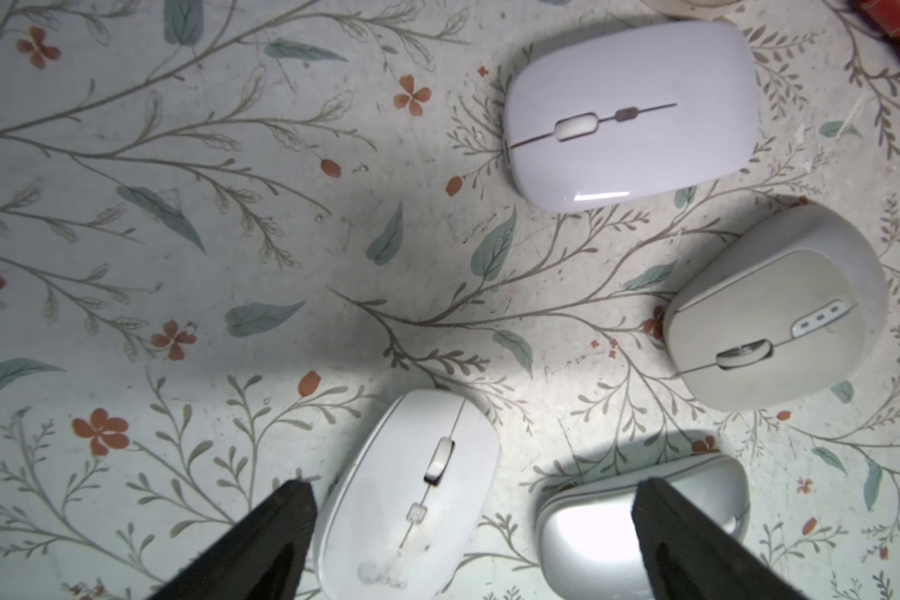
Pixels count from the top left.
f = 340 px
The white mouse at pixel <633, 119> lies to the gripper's right.
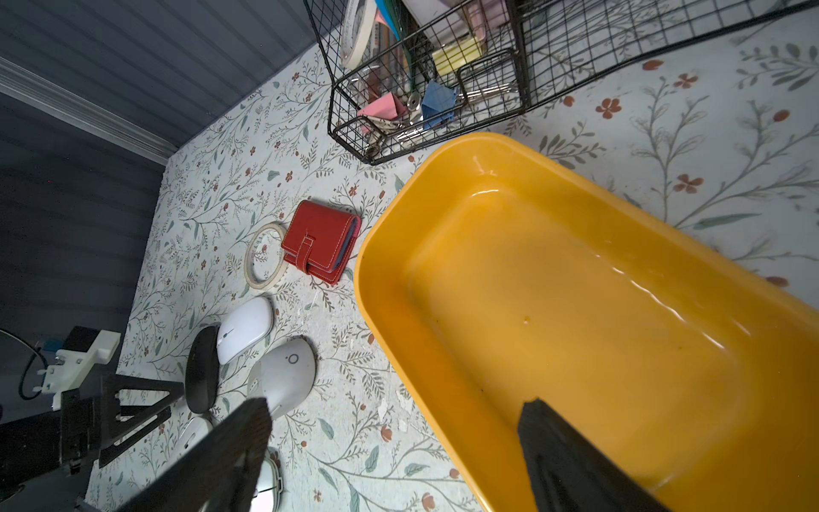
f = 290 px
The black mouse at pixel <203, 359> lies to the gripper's left.
